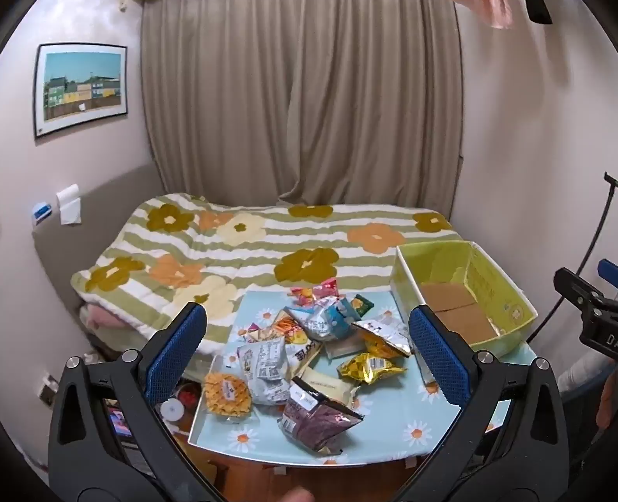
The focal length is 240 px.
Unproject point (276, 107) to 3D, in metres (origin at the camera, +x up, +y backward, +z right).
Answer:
(0.905, -1.319, -0.206)

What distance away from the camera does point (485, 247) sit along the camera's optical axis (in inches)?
43.63

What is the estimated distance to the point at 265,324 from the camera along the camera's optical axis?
0.526m

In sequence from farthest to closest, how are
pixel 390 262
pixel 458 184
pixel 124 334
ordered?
pixel 458 184 → pixel 390 262 → pixel 124 334

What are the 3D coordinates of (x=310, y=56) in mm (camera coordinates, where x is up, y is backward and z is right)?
(1126, -1064, 7)

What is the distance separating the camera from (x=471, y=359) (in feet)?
0.218

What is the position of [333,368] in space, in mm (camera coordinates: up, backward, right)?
(-229, -429, 48)

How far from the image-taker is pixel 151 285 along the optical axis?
78.1cm

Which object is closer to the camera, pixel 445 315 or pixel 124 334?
pixel 445 315

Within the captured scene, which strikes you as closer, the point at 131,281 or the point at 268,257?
the point at 131,281

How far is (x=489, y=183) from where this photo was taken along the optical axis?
40.42 inches

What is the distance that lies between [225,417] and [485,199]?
58.88 inches

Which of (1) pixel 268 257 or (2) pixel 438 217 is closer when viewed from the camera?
(1) pixel 268 257

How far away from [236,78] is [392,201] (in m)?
1.372

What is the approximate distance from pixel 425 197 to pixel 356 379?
1540 millimetres

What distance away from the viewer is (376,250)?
1103 mm

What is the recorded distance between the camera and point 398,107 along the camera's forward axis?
48.22 inches

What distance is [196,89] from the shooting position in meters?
1.232

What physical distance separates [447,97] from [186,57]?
5.738ft

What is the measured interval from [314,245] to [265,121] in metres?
0.879

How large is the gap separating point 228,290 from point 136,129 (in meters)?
1.364

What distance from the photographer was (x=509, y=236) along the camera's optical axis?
2.906ft

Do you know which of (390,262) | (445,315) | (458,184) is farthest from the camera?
(458,184)
